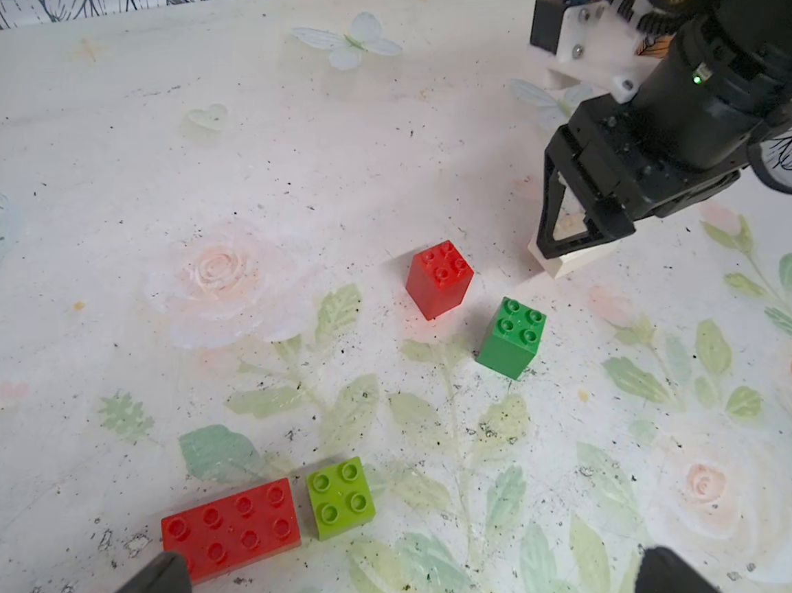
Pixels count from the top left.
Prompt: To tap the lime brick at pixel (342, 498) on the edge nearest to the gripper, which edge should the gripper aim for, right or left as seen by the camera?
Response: Right.

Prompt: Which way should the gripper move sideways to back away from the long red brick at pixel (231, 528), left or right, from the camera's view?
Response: Right.

